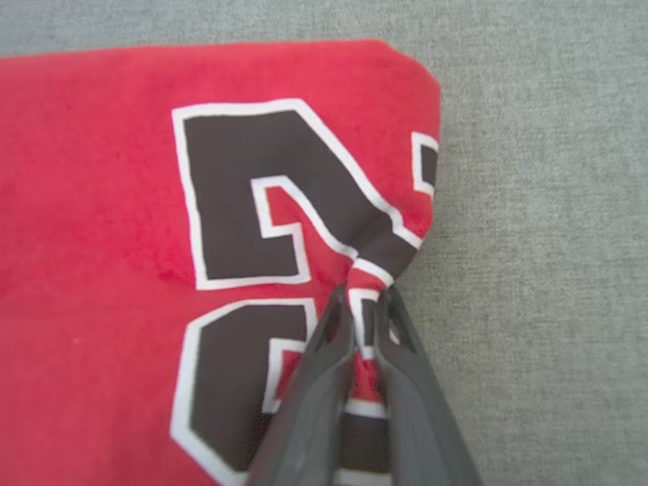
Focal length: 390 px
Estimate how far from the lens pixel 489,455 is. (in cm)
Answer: 8.7 cm or so.
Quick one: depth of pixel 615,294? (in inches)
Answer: The camera is 3.4 in from pixel 615,294.
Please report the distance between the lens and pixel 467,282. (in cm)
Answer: Depth: 9.5 cm.
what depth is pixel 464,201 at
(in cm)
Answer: It's roughly 9.9 cm from the lens.
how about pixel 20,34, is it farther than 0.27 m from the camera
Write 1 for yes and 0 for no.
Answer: 0
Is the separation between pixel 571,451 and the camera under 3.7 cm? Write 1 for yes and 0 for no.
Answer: 0
